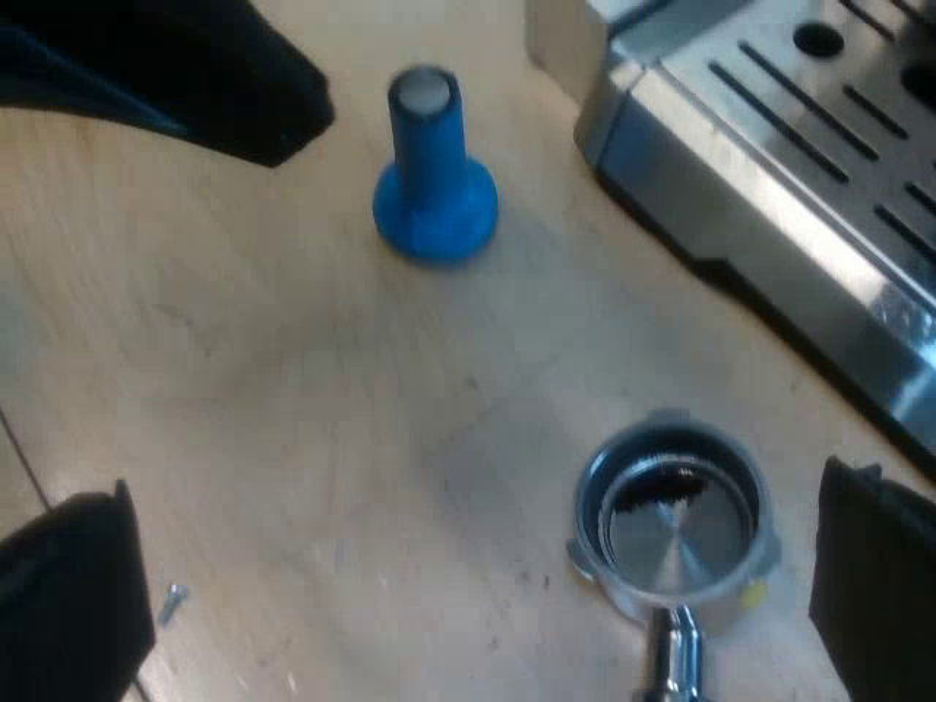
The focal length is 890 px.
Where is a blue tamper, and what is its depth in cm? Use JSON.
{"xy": [432, 168], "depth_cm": 32.2}
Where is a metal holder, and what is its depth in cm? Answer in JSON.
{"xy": [673, 527], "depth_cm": 29.5}
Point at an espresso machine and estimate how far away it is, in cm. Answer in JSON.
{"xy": [775, 161], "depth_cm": 30.7}
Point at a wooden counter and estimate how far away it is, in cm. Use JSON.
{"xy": [322, 424], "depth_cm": 32.6}
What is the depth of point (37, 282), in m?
0.355
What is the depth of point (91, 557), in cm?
8.9
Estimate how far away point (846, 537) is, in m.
0.100
